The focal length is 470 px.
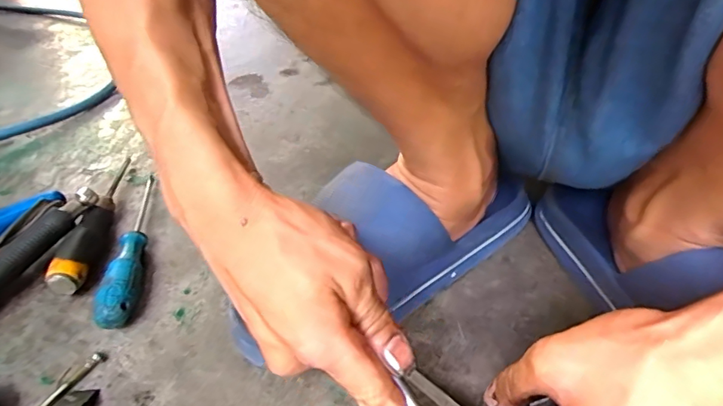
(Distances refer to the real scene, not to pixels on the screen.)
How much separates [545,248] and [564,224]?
26 mm

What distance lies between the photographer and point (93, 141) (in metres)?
0.59

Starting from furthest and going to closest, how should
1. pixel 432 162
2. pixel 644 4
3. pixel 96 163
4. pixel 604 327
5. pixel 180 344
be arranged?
pixel 96 163
pixel 180 344
pixel 432 162
pixel 604 327
pixel 644 4

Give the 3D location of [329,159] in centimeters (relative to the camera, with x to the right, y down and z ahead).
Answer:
(-3.6, -4.9, 52.7)

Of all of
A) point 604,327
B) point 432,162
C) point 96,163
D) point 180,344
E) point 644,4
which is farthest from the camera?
point 96,163

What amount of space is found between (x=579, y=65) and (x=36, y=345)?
0.41m

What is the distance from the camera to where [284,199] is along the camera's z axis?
0.789 ft

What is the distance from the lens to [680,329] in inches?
8.02

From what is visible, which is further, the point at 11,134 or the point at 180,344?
the point at 11,134

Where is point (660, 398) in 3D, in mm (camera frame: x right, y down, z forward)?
(123, 81, 195)

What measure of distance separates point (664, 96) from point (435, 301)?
0.21m

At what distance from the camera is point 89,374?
0.33 meters

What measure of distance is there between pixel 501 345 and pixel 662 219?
0.13m

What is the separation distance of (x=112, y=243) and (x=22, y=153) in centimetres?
25.5

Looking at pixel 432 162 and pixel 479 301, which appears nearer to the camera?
pixel 432 162

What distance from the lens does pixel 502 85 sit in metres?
0.29

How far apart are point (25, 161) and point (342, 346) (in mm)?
531

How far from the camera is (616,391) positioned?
0.20 m

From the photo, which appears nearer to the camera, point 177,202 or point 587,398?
point 587,398

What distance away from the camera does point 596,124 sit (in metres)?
0.27

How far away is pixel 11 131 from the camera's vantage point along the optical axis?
1.926ft

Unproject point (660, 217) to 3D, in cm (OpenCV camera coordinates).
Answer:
(18.0, 0.8, 28.5)

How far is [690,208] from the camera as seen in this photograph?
0.875ft
